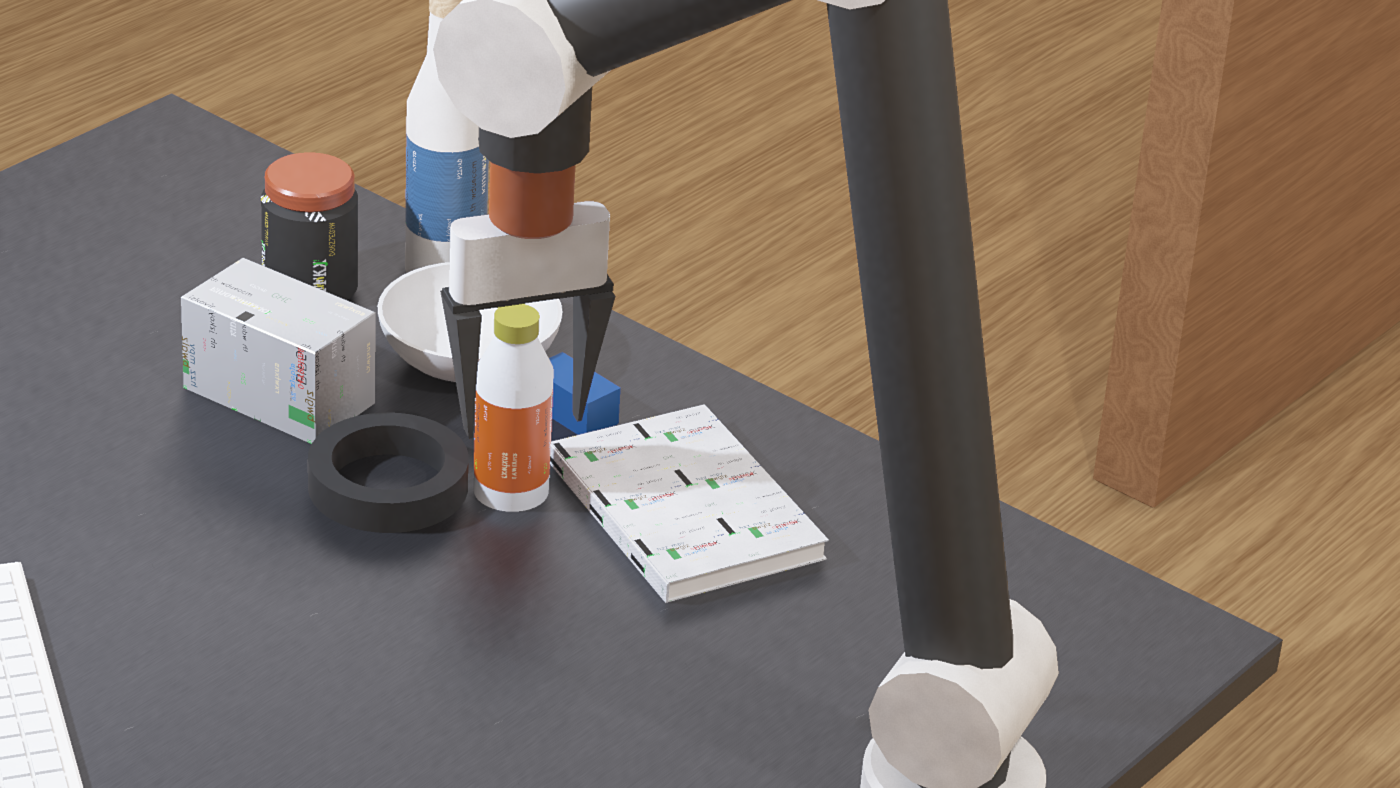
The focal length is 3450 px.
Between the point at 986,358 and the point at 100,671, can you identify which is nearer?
the point at 100,671

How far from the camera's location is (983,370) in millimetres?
1914

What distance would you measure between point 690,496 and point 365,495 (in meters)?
0.217

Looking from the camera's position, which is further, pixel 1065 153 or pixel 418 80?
pixel 1065 153

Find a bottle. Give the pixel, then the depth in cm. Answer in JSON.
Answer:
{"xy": [513, 414], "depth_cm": 226.5}

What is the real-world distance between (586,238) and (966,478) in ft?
0.880

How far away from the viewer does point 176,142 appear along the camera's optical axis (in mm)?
2698

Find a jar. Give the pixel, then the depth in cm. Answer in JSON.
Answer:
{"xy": [311, 222], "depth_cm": 245.4}

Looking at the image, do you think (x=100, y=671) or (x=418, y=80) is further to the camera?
(x=418, y=80)

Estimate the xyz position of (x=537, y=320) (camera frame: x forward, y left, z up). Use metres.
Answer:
(2.249, 0.106, 0.048)

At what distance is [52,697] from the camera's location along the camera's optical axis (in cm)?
209.3

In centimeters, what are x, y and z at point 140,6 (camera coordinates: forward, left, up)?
(441.1, 71.6, 49.6)

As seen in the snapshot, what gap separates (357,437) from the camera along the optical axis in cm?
233.8

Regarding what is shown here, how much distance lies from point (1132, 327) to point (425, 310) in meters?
1.211

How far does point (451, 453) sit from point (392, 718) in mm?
257

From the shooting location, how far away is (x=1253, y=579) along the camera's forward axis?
3.501m

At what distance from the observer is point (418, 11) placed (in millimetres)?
4443

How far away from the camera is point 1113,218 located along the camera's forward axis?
4099 mm

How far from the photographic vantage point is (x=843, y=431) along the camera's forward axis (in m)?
2.411
